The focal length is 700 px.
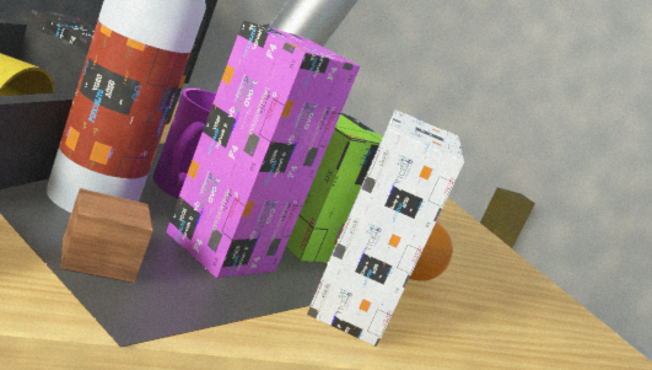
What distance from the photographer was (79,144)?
1.774ft

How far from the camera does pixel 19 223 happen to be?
0.507 meters

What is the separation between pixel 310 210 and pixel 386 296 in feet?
0.435

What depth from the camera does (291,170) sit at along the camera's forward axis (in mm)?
553

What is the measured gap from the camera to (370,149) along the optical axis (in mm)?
631

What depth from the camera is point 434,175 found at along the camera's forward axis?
514 millimetres

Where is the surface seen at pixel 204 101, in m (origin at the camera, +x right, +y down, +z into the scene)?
(-0.125, -0.086, 0.713)

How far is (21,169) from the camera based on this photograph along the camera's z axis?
55.4 cm

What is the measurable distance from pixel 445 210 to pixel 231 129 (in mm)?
538

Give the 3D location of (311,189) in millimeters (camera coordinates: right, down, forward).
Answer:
(-14, 4, 645)

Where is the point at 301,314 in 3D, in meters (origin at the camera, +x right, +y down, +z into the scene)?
(-0.020, 0.101, 0.556)

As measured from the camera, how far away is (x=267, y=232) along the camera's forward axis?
56.9 centimetres

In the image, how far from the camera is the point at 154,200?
64.0cm

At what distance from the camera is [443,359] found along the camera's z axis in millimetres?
583
